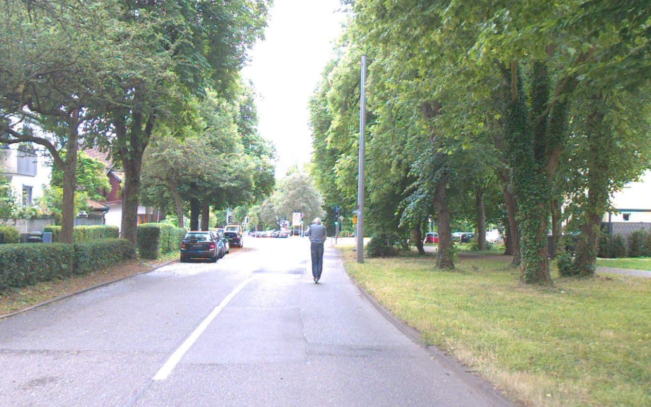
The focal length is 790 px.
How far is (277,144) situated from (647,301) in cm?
5382

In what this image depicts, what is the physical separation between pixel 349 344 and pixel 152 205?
51.3 m

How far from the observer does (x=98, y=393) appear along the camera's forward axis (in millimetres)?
7290

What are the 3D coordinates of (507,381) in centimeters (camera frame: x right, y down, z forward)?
(172, 161, 747)

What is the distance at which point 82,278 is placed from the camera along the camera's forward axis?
2203cm

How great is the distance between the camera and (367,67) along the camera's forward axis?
38299mm

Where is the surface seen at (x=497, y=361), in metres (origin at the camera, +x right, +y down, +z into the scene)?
(1.98, 1.73, 9.09)

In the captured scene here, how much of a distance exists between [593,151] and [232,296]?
11394mm

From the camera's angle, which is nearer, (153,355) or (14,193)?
(153,355)

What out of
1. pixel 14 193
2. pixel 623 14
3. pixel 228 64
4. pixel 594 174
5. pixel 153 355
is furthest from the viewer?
pixel 14 193

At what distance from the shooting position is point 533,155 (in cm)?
1979

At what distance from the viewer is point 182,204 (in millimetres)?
55467

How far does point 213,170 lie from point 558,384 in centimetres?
4340

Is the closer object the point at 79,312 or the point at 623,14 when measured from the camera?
the point at 623,14

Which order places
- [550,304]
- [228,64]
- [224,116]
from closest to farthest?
[550,304]
[228,64]
[224,116]

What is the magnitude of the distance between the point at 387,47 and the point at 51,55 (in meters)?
8.10

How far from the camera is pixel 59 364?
8807mm

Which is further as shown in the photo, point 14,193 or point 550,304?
point 14,193

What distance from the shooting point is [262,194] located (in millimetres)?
66701

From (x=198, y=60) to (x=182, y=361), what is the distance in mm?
21645

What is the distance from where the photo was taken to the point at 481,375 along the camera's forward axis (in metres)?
8.24

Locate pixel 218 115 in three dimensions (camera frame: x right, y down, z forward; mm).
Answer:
(-7939, -6244, 58044)

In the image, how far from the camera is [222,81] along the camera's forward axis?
34.9 m
